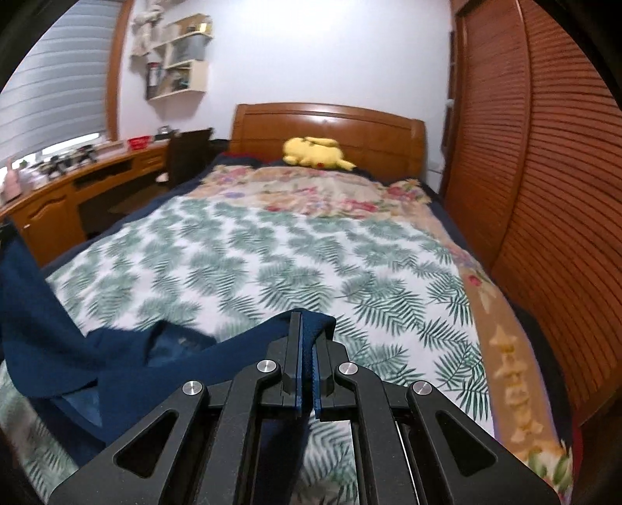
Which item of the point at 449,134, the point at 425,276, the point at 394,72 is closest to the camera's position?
the point at 425,276

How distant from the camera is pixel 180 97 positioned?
5.347ft

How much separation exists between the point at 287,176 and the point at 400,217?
74.1cm

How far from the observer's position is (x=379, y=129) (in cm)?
146.6

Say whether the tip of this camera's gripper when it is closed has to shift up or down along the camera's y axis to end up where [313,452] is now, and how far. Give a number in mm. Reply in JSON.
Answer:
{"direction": "down", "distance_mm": 221}

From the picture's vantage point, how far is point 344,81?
1.407 meters

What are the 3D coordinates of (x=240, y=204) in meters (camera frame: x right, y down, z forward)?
(-0.281, -0.235, 1.017)

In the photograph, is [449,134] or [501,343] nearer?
[501,343]

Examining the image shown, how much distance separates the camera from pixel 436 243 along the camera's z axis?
2.133ft

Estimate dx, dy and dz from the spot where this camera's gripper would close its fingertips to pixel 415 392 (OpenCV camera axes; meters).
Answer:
(0.036, 0.008, -0.065)

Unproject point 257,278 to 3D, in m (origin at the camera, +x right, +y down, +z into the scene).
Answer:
(-0.111, 0.051, 0.563)

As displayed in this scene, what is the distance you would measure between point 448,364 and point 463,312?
0.131 meters

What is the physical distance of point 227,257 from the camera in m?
0.640

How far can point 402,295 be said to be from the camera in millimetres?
503

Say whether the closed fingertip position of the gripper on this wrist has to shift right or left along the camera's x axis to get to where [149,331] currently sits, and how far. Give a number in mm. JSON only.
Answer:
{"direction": "left", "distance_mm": 283}

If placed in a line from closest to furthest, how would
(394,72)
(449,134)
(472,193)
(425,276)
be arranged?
(425,276)
(472,193)
(449,134)
(394,72)

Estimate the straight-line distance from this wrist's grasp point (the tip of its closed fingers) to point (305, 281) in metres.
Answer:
0.433

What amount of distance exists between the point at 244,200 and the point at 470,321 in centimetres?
99.8

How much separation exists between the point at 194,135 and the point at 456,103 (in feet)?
5.193

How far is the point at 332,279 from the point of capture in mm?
573

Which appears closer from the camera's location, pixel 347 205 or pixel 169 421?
pixel 169 421

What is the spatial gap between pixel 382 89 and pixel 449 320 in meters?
1.692

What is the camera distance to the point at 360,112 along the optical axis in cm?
146.3

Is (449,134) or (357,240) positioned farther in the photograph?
(449,134)

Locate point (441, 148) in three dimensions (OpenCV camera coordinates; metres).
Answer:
(1.050, -0.835, 1.484)

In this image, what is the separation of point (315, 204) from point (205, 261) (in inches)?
24.57

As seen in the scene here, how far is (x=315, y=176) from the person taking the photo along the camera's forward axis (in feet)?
4.506
